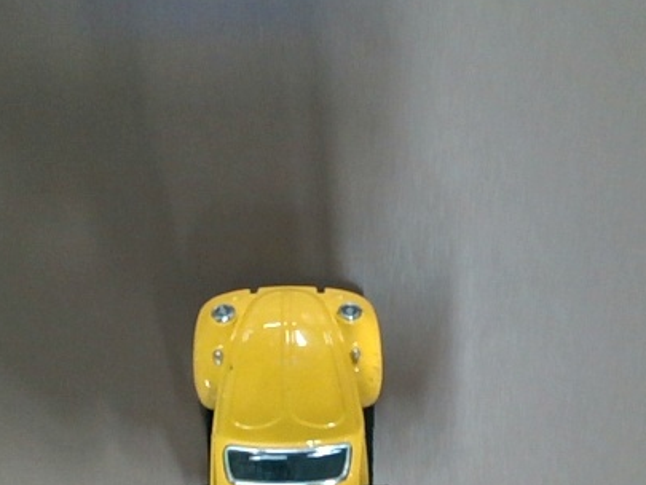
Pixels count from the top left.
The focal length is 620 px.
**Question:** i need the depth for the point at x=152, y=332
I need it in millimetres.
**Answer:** 161 mm

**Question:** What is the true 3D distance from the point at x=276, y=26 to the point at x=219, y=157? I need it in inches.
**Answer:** 1.3 in

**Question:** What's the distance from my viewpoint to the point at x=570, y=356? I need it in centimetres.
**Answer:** 16.5 cm

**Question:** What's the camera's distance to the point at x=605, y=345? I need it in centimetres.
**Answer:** 16.5 cm

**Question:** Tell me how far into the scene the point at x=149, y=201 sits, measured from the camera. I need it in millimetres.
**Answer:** 156 mm

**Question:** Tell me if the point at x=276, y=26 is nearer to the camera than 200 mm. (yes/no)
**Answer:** yes

